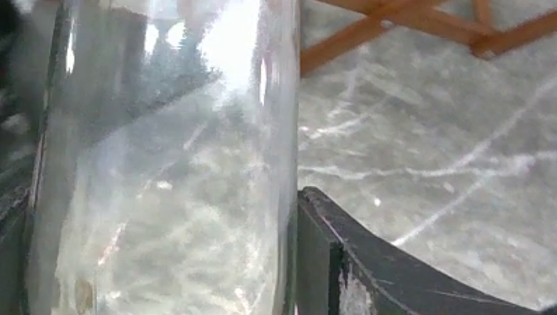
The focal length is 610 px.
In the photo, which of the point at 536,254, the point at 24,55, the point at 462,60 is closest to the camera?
the point at 24,55

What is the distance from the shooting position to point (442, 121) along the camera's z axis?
50.4 centimetres

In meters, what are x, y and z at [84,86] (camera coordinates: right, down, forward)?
(-0.040, -0.015, 0.121)

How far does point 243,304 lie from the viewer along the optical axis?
0.390 ft

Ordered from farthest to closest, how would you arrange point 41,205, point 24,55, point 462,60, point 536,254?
1. point 462,60
2. point 536,254
3. point 24,55
4. point 41,205

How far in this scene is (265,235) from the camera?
123 millimetres

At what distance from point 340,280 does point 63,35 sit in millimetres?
78

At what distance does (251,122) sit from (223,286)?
0.033 meters

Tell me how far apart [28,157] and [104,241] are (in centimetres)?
7.2

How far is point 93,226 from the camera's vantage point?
0.380ft

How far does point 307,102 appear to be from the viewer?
526mm

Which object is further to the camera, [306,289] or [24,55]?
[24,55]

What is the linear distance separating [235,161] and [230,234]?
1.5 cm

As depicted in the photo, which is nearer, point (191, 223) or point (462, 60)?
point (191, 223)

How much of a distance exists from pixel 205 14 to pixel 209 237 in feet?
0.152

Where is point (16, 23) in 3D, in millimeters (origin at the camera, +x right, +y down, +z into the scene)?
(-85, -43, 186)

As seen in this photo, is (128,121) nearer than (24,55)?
Yes

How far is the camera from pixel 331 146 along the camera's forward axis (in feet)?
1.684

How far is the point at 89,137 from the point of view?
0.119 m

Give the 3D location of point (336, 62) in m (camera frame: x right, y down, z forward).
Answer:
(0.048, -0.083, 0.532)

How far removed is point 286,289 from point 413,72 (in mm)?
420

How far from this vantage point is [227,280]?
4.68 inches

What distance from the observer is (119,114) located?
0.120 metres
